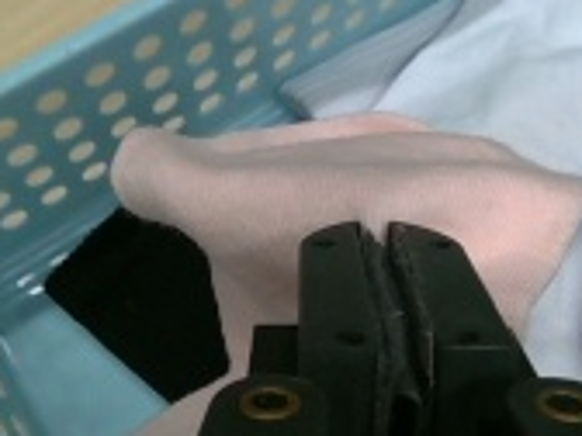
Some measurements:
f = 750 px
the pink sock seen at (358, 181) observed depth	5.7 inches
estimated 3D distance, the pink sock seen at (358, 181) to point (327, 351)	2.6 inches
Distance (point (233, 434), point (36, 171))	7.2 inches
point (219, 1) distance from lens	8.5 inches
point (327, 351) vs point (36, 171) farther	point (36, 171)
